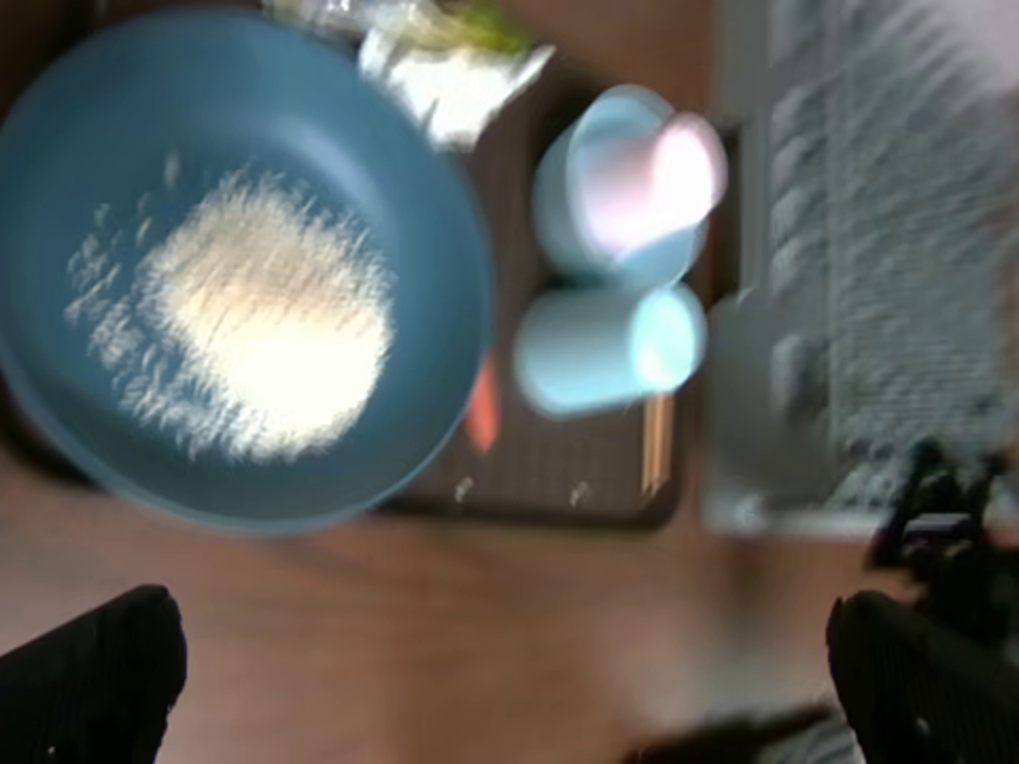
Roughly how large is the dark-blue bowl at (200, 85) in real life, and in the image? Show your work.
Real span ≈ 20.1 cm
Edge pixels: (34, 84), (418, 468)
Span in pixels = √((418 − 34)² + (468 − 84)²) = 543 px
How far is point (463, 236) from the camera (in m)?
0.33
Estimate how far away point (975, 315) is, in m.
0.68
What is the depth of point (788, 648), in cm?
58.2
